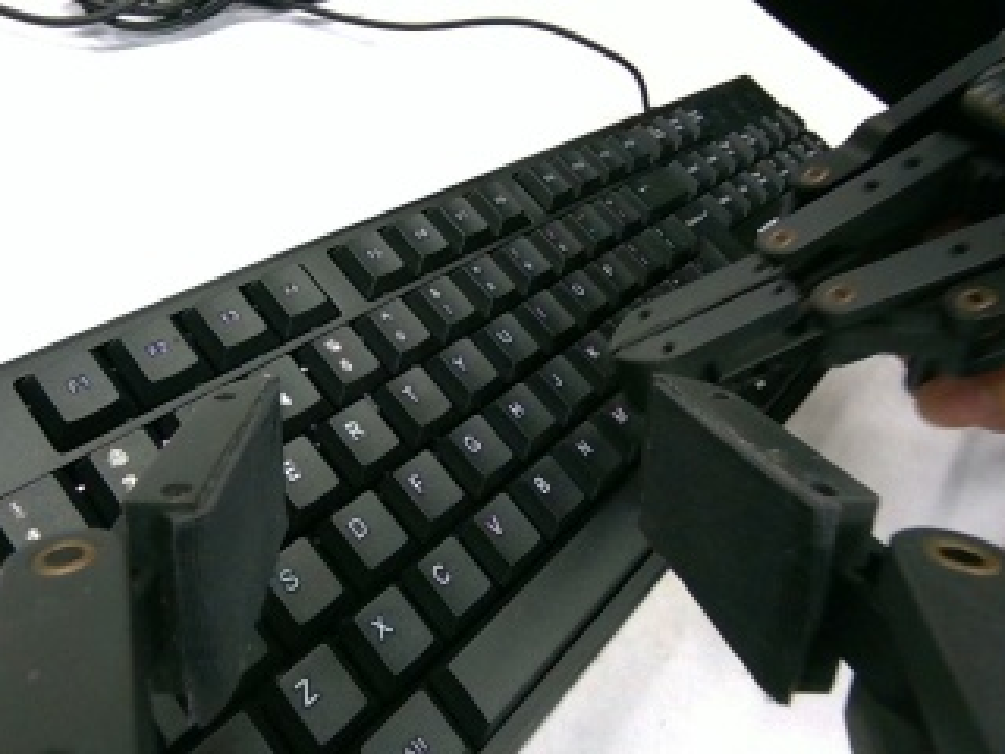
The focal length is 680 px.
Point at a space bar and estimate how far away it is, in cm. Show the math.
Location: (488, 677)
Endpoints: (519, 597), (568, 641)
Apparent size = √((568 - 519)² + (641 - 597)²) = 66 px
Actual size ≈ 1.5 cm
Depth = focal length × actual size / apparent size = 680 × 1.5 / 66 = 15.5 cm
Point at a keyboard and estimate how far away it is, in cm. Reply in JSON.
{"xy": [466, 570], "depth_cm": 15.3}
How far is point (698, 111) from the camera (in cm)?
31.7
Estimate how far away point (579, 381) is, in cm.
19.5
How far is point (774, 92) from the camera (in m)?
0.41
